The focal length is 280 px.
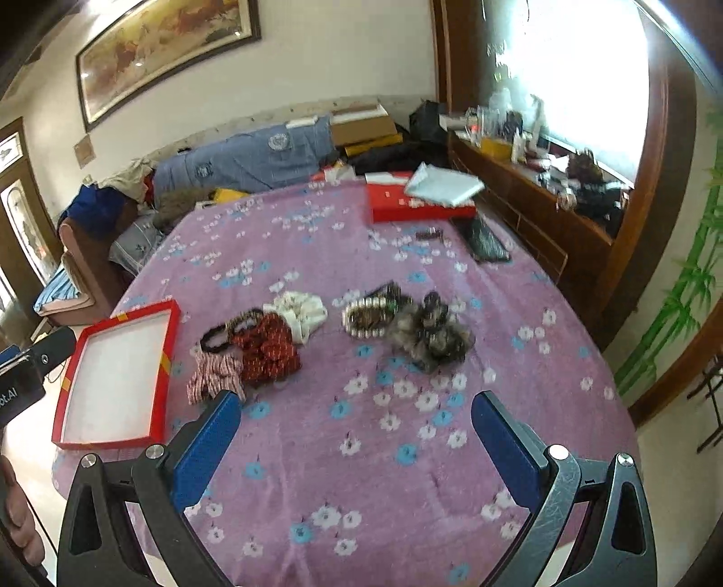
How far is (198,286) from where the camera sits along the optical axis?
495 millimetres

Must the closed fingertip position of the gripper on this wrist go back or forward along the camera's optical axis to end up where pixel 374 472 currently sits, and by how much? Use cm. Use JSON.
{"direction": "forward", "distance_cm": 11.9}

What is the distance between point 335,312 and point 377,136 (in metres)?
1.224

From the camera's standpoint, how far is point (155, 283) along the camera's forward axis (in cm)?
52.4

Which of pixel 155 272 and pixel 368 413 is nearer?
pixel 368 413

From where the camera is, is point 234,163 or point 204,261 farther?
point 234,163

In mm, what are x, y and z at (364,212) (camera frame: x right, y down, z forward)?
(17, -232, 624)

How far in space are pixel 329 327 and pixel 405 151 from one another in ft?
4.105

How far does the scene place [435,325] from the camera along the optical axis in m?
0.316

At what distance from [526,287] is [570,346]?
130 mm

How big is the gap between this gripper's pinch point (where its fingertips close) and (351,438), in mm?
179

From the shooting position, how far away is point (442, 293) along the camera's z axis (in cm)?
41.6

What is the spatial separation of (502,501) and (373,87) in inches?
81.81

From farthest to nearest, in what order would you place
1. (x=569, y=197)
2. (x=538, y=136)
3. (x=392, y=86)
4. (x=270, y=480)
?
(x=392, y=86) → (x=538, y=136) → (x=569, y=197) → (x=270, y=480)

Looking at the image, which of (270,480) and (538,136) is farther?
(538,136)

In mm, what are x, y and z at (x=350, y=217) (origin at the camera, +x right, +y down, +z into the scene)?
(-14, -215, 611)

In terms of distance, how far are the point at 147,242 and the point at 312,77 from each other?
1.560m

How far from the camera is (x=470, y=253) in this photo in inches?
18.75

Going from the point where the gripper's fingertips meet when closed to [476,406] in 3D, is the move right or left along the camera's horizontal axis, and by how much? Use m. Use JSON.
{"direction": "right", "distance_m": 0.047}

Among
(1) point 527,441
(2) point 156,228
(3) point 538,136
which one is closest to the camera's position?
(1) point 527,441

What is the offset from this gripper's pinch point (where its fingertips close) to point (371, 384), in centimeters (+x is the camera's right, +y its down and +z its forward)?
(1.6, 5.0, 19.4)

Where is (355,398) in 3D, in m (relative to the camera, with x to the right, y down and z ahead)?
(-0.002, 0.100, 0.312)

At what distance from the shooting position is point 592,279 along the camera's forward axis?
1.417ft

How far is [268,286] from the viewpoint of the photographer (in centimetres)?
47.0

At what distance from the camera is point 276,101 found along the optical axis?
1460 millimetres

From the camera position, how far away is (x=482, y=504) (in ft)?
0.675

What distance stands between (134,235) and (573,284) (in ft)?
7.448
